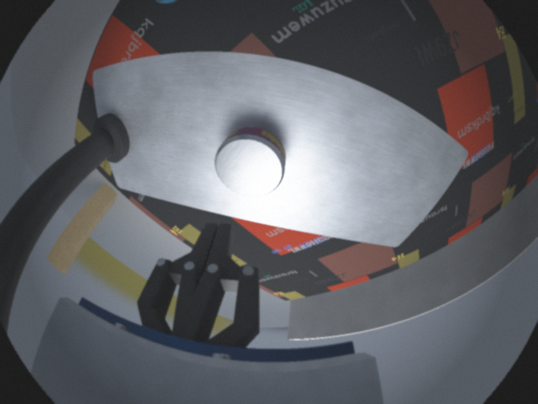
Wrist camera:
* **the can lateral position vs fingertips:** 0.007 meters to the right
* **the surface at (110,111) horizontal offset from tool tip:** 0.232 meters to the left
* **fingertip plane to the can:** 0.114 meters
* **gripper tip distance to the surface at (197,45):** 0.201 meters
